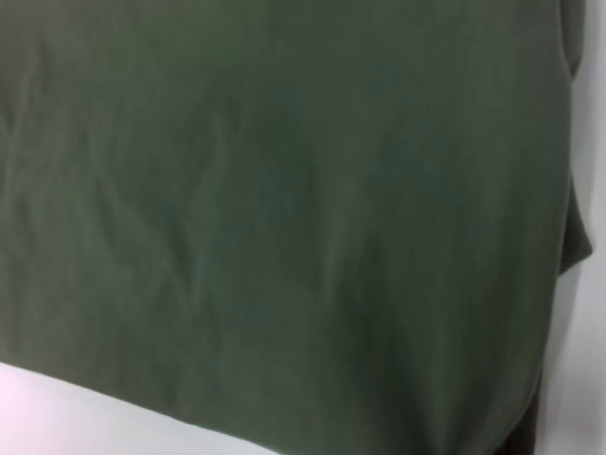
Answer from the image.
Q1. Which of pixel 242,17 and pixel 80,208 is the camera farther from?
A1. pixel 80,208

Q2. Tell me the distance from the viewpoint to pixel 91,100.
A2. 30.1 cm

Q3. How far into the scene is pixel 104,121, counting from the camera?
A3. 29.8 cm

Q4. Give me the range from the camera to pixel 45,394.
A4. 33.0 cm

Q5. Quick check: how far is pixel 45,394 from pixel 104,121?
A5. 15.9 cm

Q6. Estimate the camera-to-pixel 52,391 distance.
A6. 32.7 cm

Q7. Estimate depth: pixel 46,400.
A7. 33.0 cm

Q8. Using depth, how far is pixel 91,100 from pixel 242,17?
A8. 9.8 cm

